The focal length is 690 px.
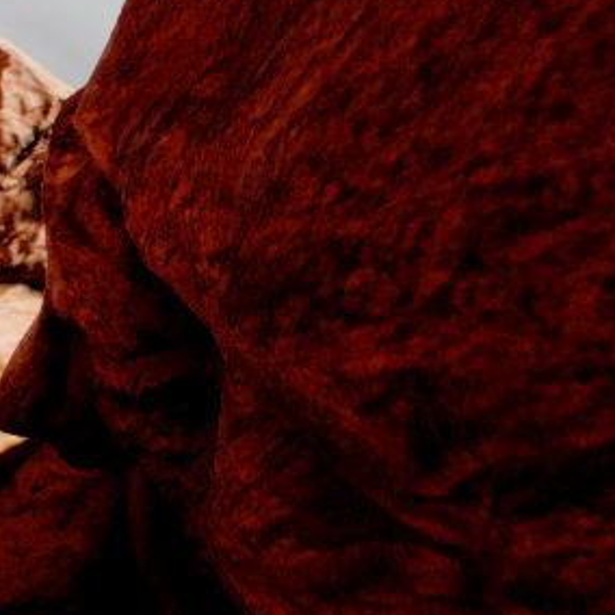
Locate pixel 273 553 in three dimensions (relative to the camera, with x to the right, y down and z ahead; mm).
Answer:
(-224, 1425, 4233)

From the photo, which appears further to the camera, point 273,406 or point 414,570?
point 273,406

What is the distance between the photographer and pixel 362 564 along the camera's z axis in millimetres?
3877

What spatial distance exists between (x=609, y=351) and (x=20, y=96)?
1553 inches

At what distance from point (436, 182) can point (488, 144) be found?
0.83 ft

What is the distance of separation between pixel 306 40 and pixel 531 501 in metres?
2.41

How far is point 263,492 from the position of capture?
4.35m

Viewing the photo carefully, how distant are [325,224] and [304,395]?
0.88 m

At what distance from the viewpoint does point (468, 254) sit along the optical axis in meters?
2.79

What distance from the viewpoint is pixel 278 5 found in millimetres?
4069

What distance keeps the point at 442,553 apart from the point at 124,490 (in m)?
18.2

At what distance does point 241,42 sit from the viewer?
14.6 ft

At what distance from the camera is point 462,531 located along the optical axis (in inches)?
126

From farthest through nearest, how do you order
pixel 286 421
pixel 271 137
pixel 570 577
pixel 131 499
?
1. pixel 131 499
2. pixel 286 421
3. pixel 271 137
4. pixel 570 577

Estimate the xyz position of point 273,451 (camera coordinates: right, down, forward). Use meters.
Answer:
(-0.23, 0.87, 4.39)

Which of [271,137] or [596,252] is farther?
[271,137]

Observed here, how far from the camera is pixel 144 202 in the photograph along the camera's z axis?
16.7ft

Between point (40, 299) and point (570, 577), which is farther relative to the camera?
point (40, 299)

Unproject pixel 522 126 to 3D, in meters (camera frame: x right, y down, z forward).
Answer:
(0.81, -0.70, 2.68)

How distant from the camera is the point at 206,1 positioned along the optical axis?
4.67 meters

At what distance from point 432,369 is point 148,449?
8196mm

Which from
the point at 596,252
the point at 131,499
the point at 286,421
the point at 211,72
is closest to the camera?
the point at 596,252

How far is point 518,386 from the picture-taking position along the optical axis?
2774 mm
